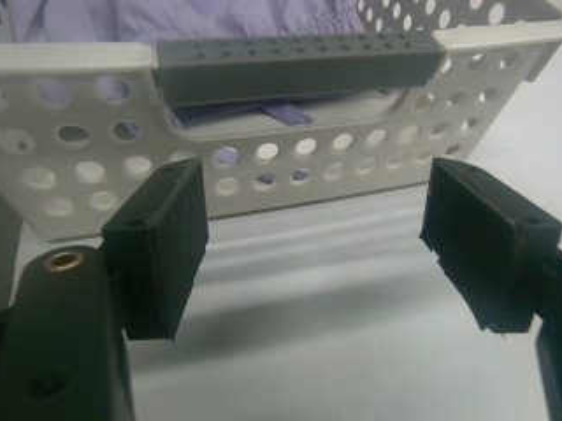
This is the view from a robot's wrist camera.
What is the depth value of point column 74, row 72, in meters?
Roughly 0.089 meters from the viewpoint.
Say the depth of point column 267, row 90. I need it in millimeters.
The camera is 102 millimeters from point column 267, row 90.
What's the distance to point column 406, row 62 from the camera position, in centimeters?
Maybe 10.6 centimeters.
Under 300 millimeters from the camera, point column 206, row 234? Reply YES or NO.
YES
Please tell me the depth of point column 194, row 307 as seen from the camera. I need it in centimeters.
Close to 14.1 centimeters.
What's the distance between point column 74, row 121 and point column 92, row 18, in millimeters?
My estimate is 92 millimeters.
